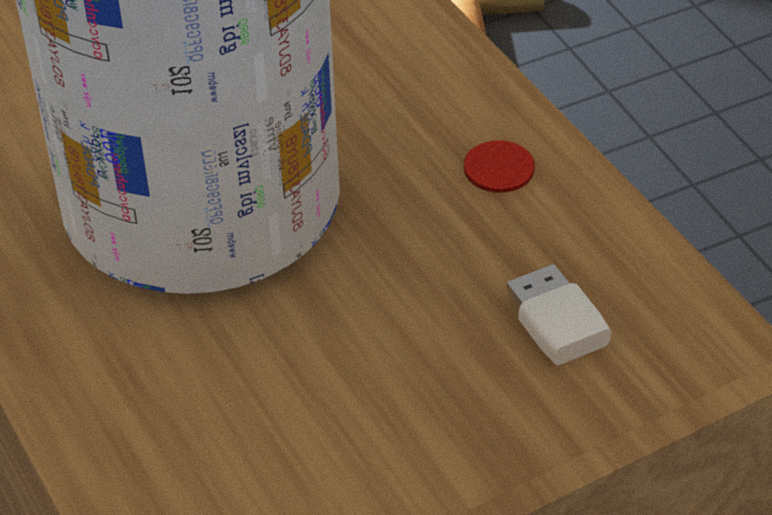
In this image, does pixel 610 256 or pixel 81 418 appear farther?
pixel 610 256

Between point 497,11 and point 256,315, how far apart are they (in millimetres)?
736

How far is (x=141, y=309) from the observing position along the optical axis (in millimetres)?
454

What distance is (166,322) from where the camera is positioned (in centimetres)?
45.1

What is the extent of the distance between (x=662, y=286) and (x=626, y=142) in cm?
63.0

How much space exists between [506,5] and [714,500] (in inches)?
29.08

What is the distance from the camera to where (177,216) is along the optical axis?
1.409ft

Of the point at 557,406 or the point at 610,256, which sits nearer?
the point at 557,406

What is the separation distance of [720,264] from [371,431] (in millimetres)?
612

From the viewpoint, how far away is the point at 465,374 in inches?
17.18

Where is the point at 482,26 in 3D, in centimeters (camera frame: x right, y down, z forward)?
(6.2, -14.8, 112.7)

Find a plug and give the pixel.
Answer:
(558, 315)

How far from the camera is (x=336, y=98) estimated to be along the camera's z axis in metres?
0.511

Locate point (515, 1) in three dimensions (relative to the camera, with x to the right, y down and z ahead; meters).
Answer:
(0.085, -0.169, 1.152)

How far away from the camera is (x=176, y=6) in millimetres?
384

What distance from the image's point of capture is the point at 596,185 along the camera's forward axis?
48.3 cm

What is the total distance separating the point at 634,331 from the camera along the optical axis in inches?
17.52

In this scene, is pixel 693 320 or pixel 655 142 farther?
pixel 655 142
